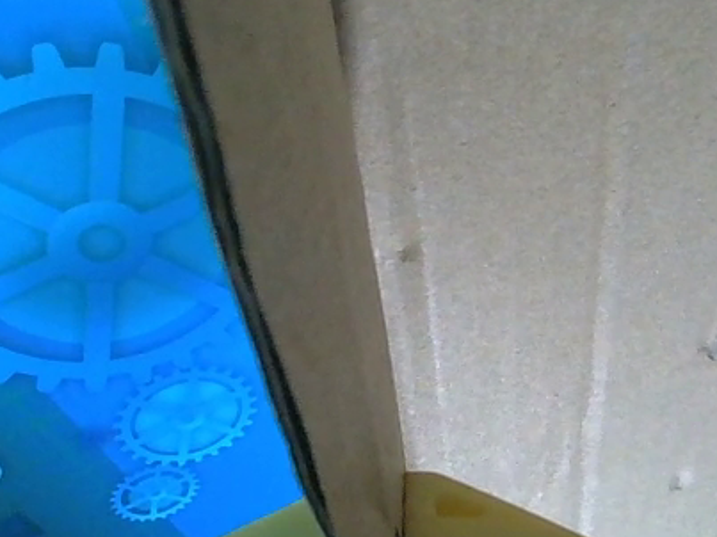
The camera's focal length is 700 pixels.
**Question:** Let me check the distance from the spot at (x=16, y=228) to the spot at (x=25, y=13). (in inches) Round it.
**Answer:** It's about 6 inches.

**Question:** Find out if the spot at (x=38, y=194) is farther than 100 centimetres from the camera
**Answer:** No.

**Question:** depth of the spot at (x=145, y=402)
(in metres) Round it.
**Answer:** Maybe 0.61 metres.

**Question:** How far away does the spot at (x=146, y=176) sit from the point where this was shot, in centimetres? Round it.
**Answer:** Close to 48 centimetres.

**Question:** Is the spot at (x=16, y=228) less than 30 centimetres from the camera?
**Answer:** No.

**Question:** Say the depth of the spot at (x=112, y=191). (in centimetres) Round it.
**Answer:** About 48 centimetres from the camera.

